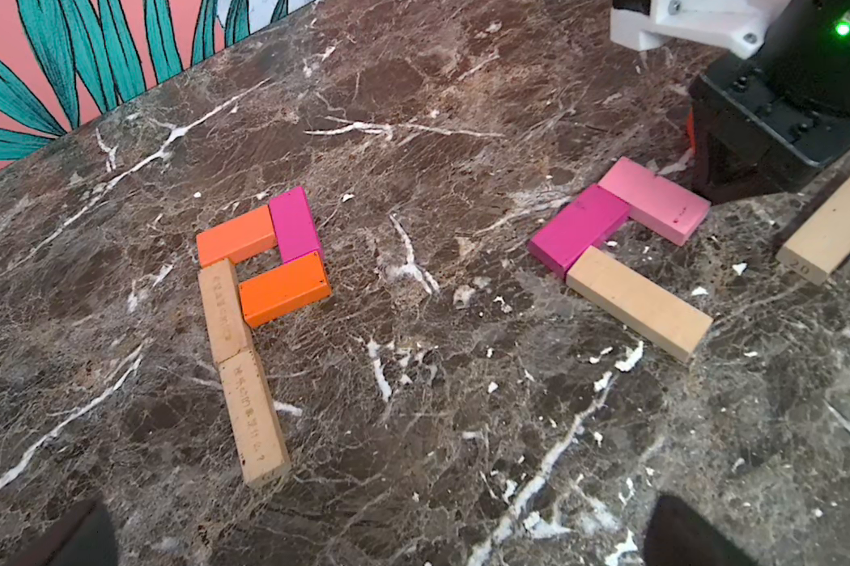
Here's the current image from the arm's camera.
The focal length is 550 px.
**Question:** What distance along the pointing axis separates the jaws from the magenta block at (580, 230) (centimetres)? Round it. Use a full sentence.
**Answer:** Only counting the approach direction, the magenta block at (580, 230) is forward of the fingertip plane by 24 cm.

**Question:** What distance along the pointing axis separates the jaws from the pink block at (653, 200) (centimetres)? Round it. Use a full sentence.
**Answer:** Only counting the approach direction, the pink block at (653, 200) is forward of the fingertip plane by 25 cm.

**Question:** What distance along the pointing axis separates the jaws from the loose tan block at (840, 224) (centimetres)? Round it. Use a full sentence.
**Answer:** Only counting the approach direction, the loose tan block at (840, 224) is forward of the fingertip plane by 21 cm.

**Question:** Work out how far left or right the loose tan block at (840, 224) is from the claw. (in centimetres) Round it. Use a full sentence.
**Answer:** Taken left-right from the claw, the loose tan block at (840, 224) is located 26 cm right.

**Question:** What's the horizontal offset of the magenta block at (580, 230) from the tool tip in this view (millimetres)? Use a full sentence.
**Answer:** The side-to-side move that centers the gripper on the magenta block at (580, 230) is 130 mm right.

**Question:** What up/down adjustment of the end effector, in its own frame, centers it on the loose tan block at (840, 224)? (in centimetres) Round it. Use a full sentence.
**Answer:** For the arm to point straight at the loose tan block at (840, 224), its up/down shift in gripper coordinates is 5 cm down.

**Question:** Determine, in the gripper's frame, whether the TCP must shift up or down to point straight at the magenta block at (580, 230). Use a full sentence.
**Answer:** In gripper coordinates, the vertical direction toward the magenta block at (580, 230) is down.

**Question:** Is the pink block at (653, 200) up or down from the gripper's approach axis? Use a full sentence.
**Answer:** In the end effector's frame, the vertical direction toward the pink block at (653, 200) is down.

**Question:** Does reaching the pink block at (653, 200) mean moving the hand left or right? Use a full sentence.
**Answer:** With the gripper as reference, the pink block at (653, 200) sits to the right.

